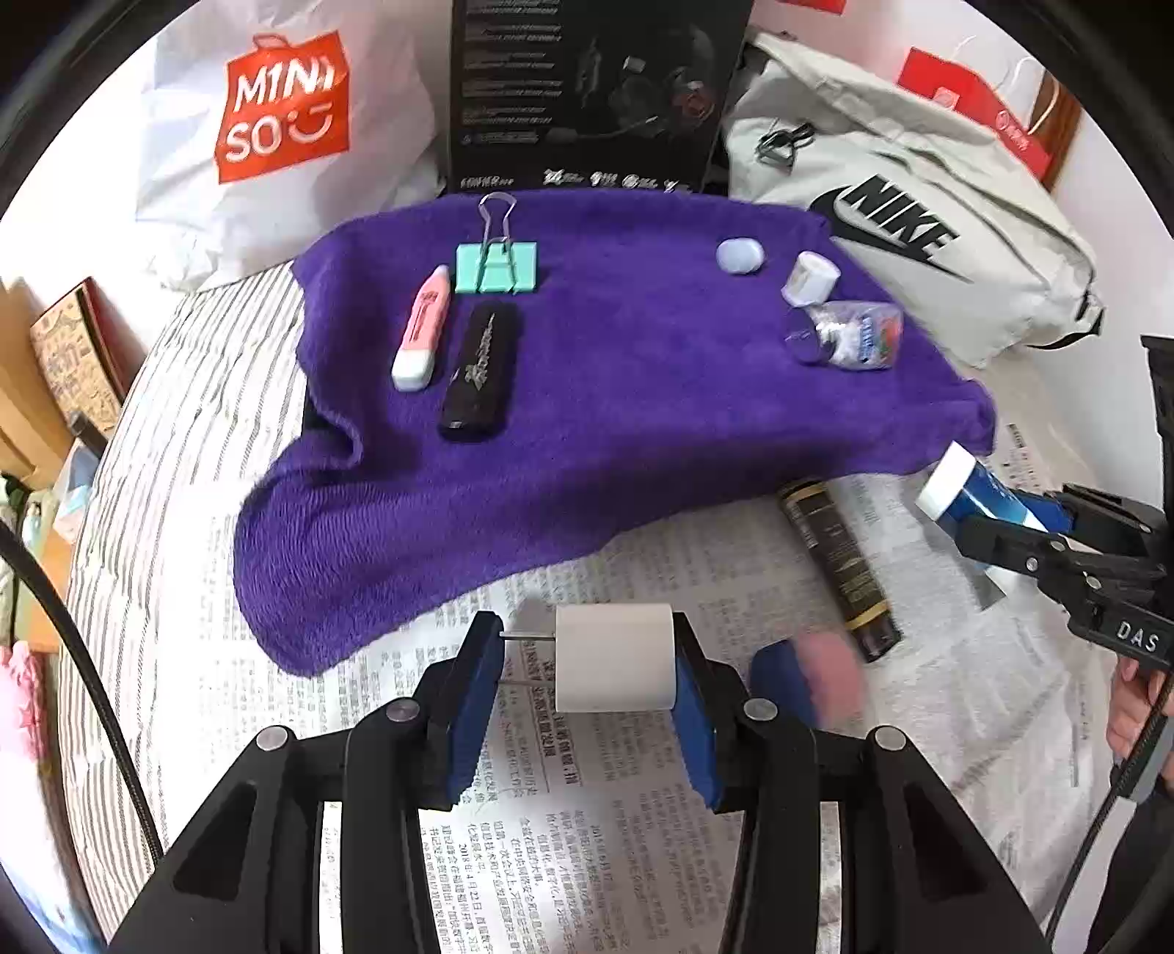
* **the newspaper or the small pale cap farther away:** small pale cap
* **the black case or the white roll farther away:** white roll
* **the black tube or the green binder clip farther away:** green binder clip
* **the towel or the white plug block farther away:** towel
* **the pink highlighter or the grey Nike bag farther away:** grey Nike bag
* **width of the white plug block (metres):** 0.027
